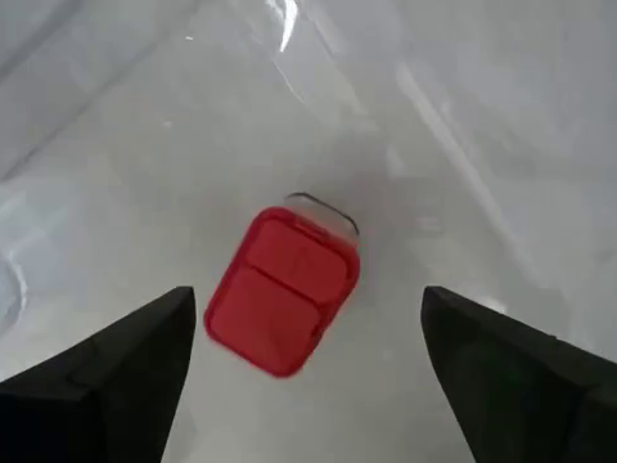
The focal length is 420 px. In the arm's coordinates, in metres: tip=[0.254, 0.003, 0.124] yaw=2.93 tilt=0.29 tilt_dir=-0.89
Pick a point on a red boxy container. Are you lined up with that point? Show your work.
Red boxy container: at (283, 290)
Where the gripper would land: (333, 263)
Offset right in the image ≈ -0.019 m
Offset up in the image ≈ -0.011 m
Image right, in the arm's axes = (cos(yaw), sin(yaw)) = (cos(2.93), sin(2.93)) = (-0.978, 0.210)
Image up, in the arm's axes = (-sin(yaw), cos(yaw)) = (-0.210, -0.978)
Move = offset right · image right + offset up · image up = -0.019 · (-0.978, 0.210) + (-0.011) · (-0.210, -0.978) = (0.021, 0.007) m
Goal = tip + move = (0.254, 0.003) + (0.021, 0.007) = (0.275, 0.010) m
Distance to move = √(0.021² + 0.007²) = 0.022 m
Lined up (within 0.02 m)? 0.022 ≥ 0.02, so no
